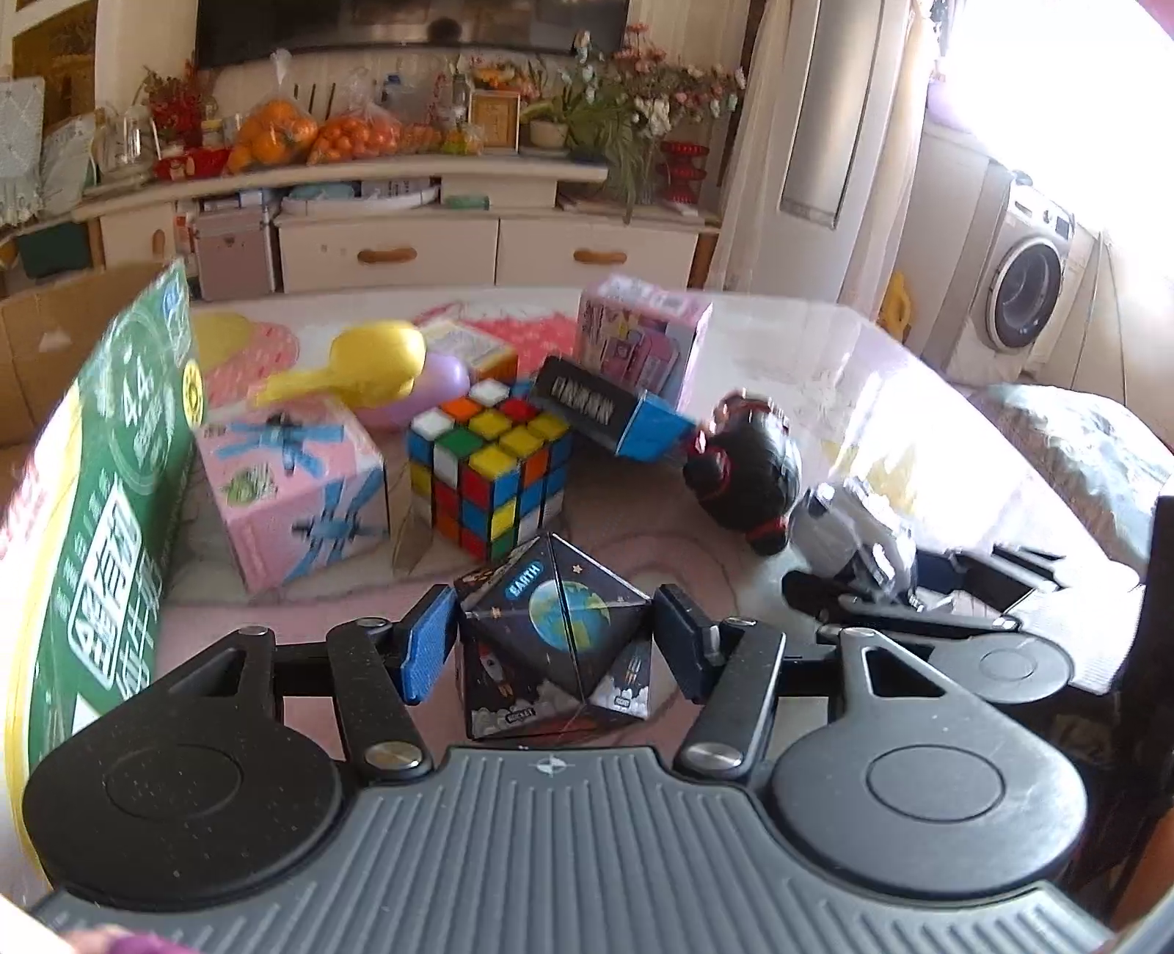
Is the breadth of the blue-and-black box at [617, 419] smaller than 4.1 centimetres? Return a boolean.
True
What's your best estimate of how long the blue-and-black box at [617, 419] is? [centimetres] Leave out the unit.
6.3
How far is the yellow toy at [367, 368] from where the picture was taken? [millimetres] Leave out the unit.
210
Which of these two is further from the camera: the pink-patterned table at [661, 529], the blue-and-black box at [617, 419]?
pink-patterned table
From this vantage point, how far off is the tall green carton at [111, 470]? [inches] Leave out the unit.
5.7
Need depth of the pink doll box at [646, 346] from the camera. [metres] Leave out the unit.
0.266
